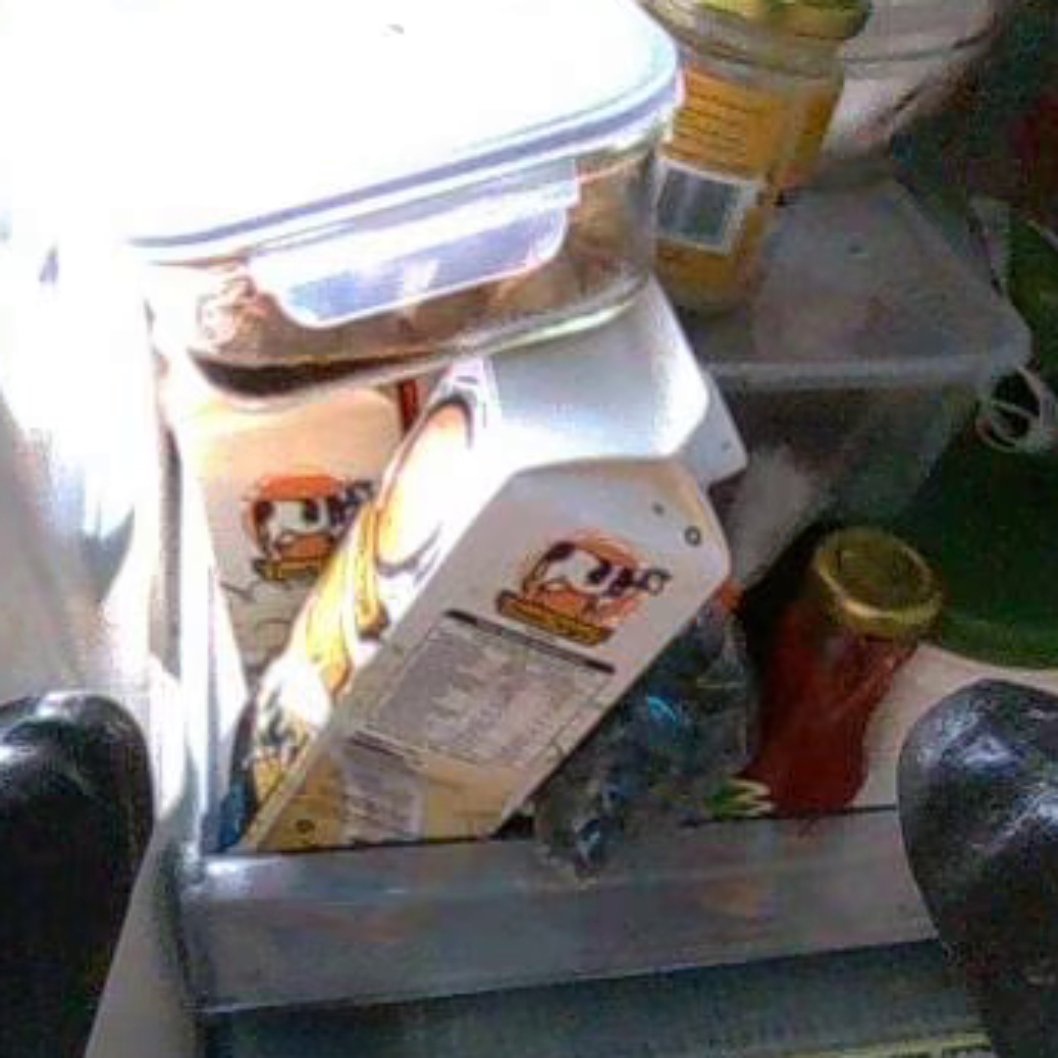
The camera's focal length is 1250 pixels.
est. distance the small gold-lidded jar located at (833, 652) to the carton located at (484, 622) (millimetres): 113
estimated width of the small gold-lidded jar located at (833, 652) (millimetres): 39
